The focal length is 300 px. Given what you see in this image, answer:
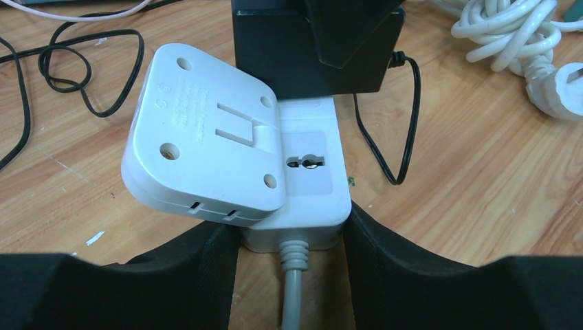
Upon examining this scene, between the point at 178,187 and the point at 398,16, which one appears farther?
the point at 398,16

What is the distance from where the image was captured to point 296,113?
0.14 meters

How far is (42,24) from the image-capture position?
0.726 ft

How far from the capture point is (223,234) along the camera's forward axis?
0.10 m

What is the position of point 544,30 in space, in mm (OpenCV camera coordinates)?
(156, -86, 184)

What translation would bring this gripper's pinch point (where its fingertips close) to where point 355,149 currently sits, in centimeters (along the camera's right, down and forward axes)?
(3.6, -2.9, 2.7)

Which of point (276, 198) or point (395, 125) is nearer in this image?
point (276, 198)

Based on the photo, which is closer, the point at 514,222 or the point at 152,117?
the point at 152,117

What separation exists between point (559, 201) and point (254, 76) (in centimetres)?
18.0

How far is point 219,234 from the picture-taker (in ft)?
0.33

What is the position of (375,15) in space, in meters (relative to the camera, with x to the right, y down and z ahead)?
(0.029, -0.056, 0.108)

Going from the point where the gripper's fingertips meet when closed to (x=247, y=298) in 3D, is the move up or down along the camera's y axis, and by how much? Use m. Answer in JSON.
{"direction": "down", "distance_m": 0.040}

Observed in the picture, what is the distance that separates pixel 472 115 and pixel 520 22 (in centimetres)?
6.1

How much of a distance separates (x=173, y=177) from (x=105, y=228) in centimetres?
8.9

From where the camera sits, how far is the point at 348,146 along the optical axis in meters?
0.18

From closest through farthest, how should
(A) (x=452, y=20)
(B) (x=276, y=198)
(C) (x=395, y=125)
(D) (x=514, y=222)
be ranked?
(B) (x=276, y=198)
(D) (x=514, y=222)
(C) (x=395, y=125)
(A) (x=452, y=20)

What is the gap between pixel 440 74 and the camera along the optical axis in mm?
214

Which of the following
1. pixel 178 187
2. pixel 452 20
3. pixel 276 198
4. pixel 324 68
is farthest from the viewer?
pixel 452 20

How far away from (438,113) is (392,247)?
138mm

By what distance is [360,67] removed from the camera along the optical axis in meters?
0.14

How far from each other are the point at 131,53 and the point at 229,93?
0.14 m

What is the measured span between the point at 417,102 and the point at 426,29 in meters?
0.09

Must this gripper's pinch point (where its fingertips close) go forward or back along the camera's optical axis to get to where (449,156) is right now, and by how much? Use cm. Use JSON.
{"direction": "forward", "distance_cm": 2.8}

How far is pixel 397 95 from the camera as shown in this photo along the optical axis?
0.20 meters

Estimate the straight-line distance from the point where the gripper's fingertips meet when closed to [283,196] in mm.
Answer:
41

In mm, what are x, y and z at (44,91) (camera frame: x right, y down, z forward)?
(-162, -49, 188)

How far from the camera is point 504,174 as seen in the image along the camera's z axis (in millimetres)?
172
